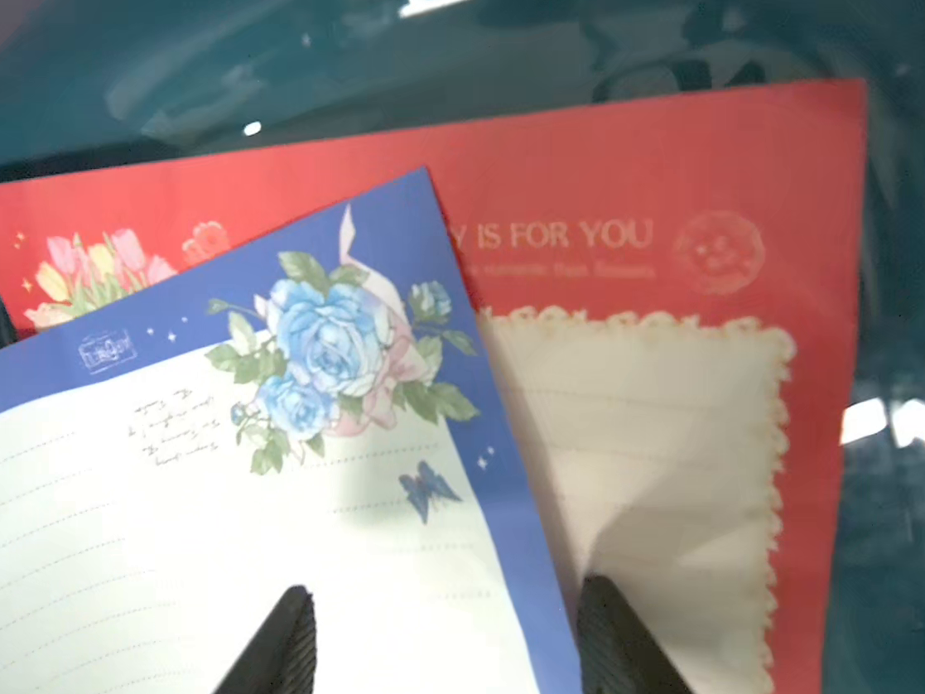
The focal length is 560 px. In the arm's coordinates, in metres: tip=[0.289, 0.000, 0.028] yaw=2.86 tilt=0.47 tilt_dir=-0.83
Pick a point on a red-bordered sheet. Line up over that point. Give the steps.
Red-bordered sheet: pixel (667, 200)
Going straight down, the gripper lands at: (459, 584)
Gap right in the picture ≈ 0.030 m
Gap up in the picture ≈ 0.066 m
Picture right, in the arm's axes = (cos(yaw), sin(yaw)) = (cos(2.86), sin(2.86)) = (-0.961, 0.278)
Picture up, in the arm's axes = (-sin(yaw), cos(yaw)) = (-0.278, -0.961)
Move = gap right * picture right + gap up * picture up = 0.030 * (-0.961, 0.278) + 0.066 * (-0.278, -0.961) = (-0.047, -0.055) m
Goal = tip + move = (0.289, 0.000) + (-0.047, -0.055) = (0.242, -0.055) m
Distance to move = sqrt((-0.047)^2 + (-0.055)^2) = 0.072 m
Lined up before the move (within 0.02 m)? 0.072 >= 0.02, so no
